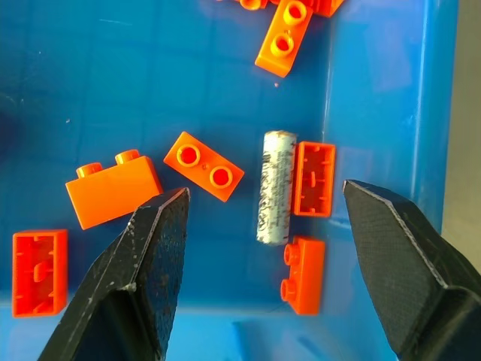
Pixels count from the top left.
<question>To centre the blue bin near (104, 78) in the photo, should the blue bin near (104, 78) be slid left or right, as seen from the camera?</question>
<answer>right</answer>
<question>Compared with the spot now at the image centre, does the blue bin near (104, 78) slip out of the picture earlier or later when the camera turns right?</question>
<answer>earlier</answer>
